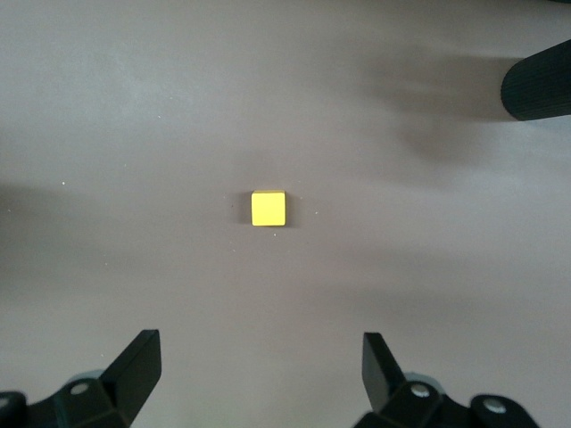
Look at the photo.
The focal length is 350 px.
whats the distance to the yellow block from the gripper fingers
367 millimeters.
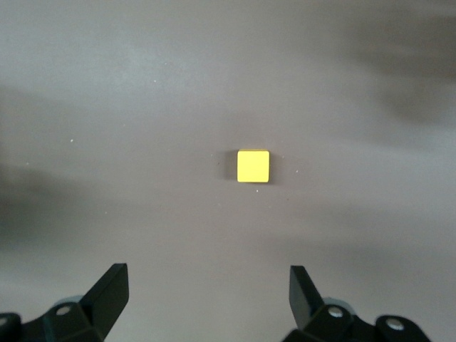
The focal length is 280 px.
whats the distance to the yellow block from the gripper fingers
291 millimeters.
